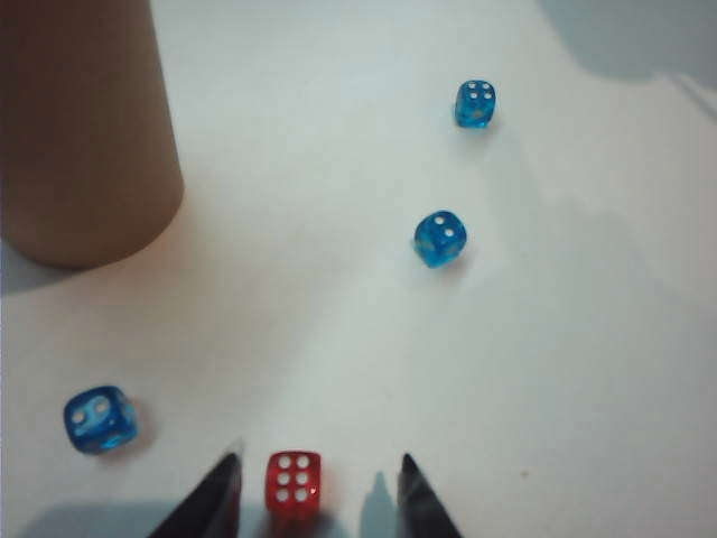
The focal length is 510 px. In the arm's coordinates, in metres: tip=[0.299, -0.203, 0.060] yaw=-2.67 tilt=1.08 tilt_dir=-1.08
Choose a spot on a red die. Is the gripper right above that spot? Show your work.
Red die: at (294, 483)
Spot straight below the gripper: (325, 491)
Gap right in the image ≈ -0.006 m
Gap up in the image ≈ 0.001 m
Image right, in the arm's axes = (cos(yaw), sin(yaw)) = (cos(-2.67), sin(-2.67)) = (-0.891, -0.454)
Image up, in the arm's axes = (-sin(yaw), cos(yaw)) = (0.454, -0.891)
Move = gap right * image right + gap up * image up = -0.006 * (-0.891, -0.454) + 0.001 * (0.454, -0.891) = (0.006, 0.002) m
Goal = tip + move = (0.299, -0.203) + (0.006, 0.002) = (0.305, -0.201) m
Length of the move = sqrt(0.006^2 + 0.002^2) = 0.006 m
Lined up (within 0.02 m)? 0.006 < 0.02, so yes
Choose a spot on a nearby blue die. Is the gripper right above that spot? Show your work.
Nearby blue die: at (102, 418)
Spot straight below the gripper: (325, 491)
Gap right in the image ≈ -0.050 m
Gap up in the image ≈ 0.013 m
Image right, in the arm's axes = (cos(yaw), sin(yaw)) = (cos(-2.67), sin(-2.67)) = (-0.891, -0.454)
Image up, in the arm's axes = (-sin(yaw), cos(yaw)) = (0.454, -0.891)
Move = gap right * image right + gap up * image up = -0.050 * (-0.891, -0.454) + 0.013 * (0.454, -0.891) = (0.050, 0.011) m
Goal = tip + move = (0.299, -0.203) + (0.050, 0.011) = (0.349, -0.192) m
Length of the move = sqrt(0.050^2 + 0.011^2) = 0.051 m
Lined up (within 0.02 m)? 0.051 >= 0.02, so no
